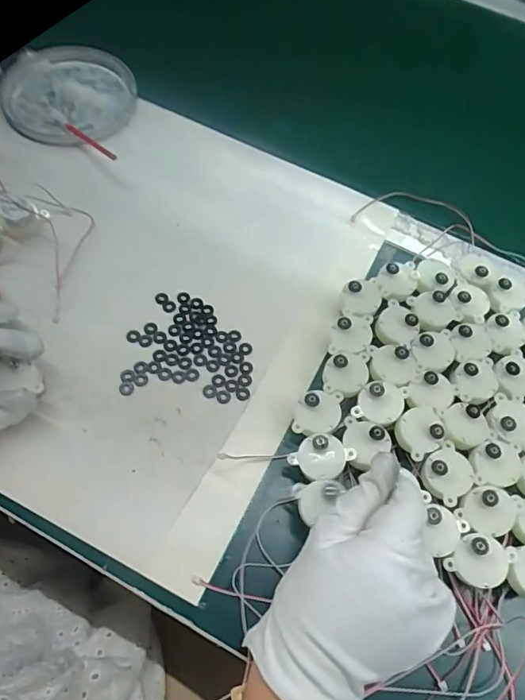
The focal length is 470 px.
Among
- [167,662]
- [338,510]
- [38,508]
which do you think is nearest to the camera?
[338,510]

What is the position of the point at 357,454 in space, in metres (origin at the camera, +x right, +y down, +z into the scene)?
(0.063, 0.070, 0.316)

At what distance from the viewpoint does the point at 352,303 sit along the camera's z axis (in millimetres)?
379

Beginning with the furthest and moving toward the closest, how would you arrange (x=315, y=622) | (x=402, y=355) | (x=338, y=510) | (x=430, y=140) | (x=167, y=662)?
(x=430, y=140), (x=167, y=662), (x=402, y=355), (x=338, y=510), (x=315, y=622)

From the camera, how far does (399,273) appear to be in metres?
0.40

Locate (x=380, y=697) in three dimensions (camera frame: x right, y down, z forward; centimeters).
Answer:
(7.0, 20.6, 27.2)

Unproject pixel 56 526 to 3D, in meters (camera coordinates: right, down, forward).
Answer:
(-0.135, 0.116, 0.306)

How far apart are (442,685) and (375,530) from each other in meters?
0.12

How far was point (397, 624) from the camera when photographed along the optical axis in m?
0.24

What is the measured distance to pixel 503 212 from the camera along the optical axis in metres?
0.85

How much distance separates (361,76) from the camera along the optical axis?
463 mm

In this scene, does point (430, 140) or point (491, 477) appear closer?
point (491, 477)

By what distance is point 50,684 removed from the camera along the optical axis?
1.003 ft

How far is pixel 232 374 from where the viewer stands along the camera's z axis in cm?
36.6

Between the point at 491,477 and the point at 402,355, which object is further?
the point at 402,355

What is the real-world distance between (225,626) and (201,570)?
0.04 meters

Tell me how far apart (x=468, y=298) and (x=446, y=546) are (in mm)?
193

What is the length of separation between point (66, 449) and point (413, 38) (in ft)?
1.59

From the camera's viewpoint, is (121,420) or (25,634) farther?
(25,634)

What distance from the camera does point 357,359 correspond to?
0.35 metres

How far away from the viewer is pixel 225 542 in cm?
30.6

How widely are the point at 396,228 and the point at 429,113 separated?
258 mm

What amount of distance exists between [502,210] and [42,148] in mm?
744
